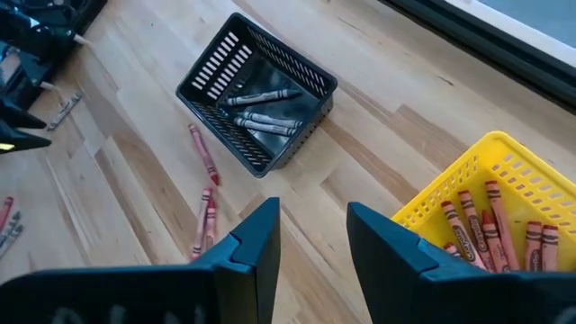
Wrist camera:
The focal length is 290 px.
After spinning the image a half circle, would the yellow bin seen at (538, 193) lie left or right of centre? left
If I crop a thin strip at a time from the left side, which of the red crayon seen at (196, 136) or the orange-red crayon seen at (471, 253) stays in the picture longer? the orange-red crayon
Would moving the orange-red crayon seen at (471, 253) rightward in the camera view bring it horizontally closer to the red crayon seen at (196, 136)? no
Splitting the image down the middle, would the right piece hold more or less of the reddish-orange crayon seen at (533, 256) than the left piece? more
